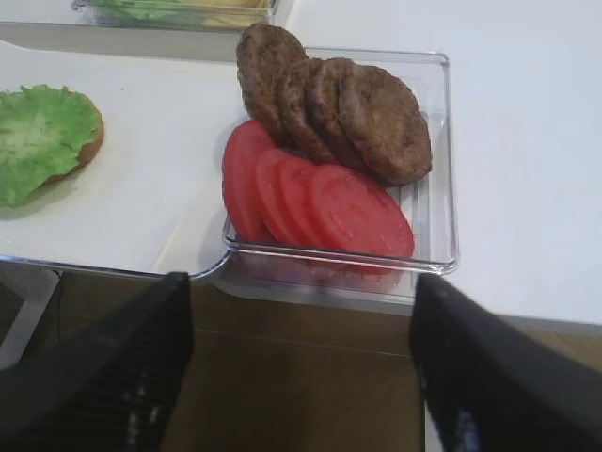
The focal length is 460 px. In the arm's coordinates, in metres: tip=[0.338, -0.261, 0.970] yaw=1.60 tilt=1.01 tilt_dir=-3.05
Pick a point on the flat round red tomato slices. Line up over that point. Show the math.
Flat round red tomato slices: at (320, 201)
Where the gripper would land: (331, 426)
Offset right in the picture ≈ 0.000 m
Offset up in the picture ≈ 0.114 m
Picture right, in the arm's axes = (cos(yaw), sin(yaw)) = (cos(1.60), sin(1.60)) = (-0.029, 1.000)
Picture up, in the arm's axes = (-sin(yaw), cos(yaw)) = (-1.000, -0.029)
Move = offset right × picture right + offset up × picture up = 0.000 × (-0.029, 1.000) + 0.114 × (-1.000, -0.029) = (-0.114, -0.003) m
New position = tip + move = (0.338, -0.261) + (-0.114, -0.003) = (0.224, -0.264) m
Distance to move = √((-0.114)² + (-0.003)²) = 0.114 m
Already lined up (within 0.02 m)? 0.114 ≥ 0.02, so no
